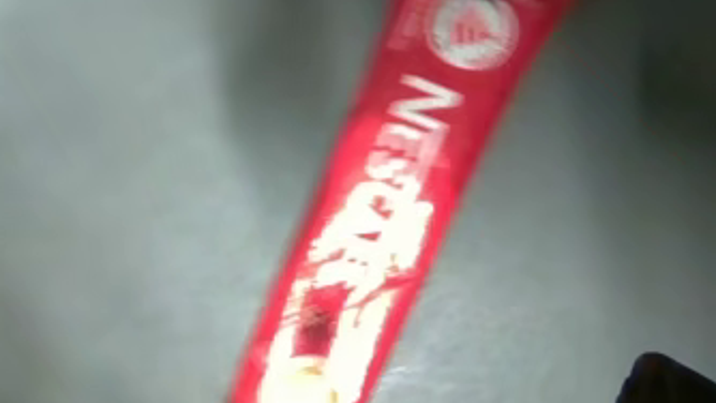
Input: I'd like the distance from the camera to pixel (667, 322). Use inches.
Output: 5.6 in
Input: Find the distance between pixel (365, 213) and the camera. Use inches.
Output: 5.7 in
Input: How far is pixel (444, 123) to pixel (376, 288), in inches?
Output: 1.5 in
Input: What's the range from the camera to pixel (215, 106), in inches?
Output: 5.9 in
Input: What is the distance between the camera and pixel (453, 230), in inches?
Output: 5.7 in
